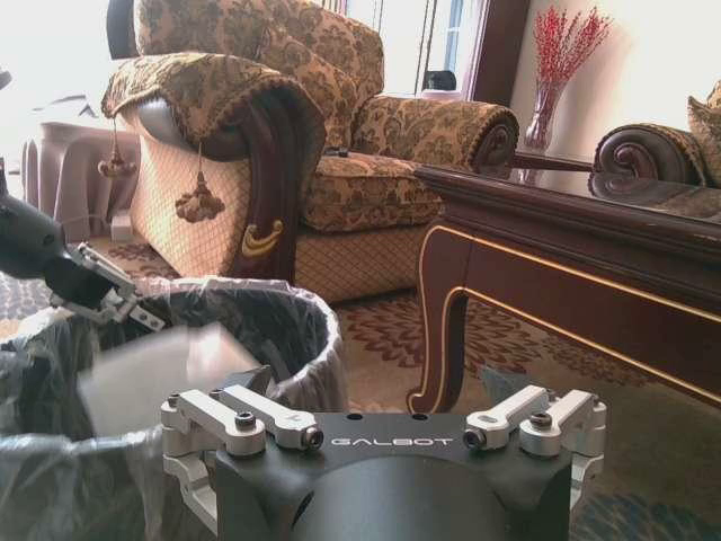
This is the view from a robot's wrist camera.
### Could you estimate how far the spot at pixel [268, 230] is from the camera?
Looking through the camera, the spot at pixel [268, 230] is about 1.08 metres away.

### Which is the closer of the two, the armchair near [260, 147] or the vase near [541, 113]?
Of the armchair near [260, 147] and the vase near [541, 113], nearest the camera position is the armchair.

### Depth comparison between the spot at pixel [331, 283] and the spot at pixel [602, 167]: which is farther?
Depth comparison of the spot at pixel [331, 283] and the spot at pixel [602, 167]: the farther is the spot at pixel [602, 167].

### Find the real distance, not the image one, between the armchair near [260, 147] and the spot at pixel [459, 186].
The spot at pixel [459, 186] lies at a distance from the armchair near [260, 147] of about 0.48 metres.

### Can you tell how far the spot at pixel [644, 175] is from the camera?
The spot at pixel [644, 175] is at a depth of 1.54 metres.

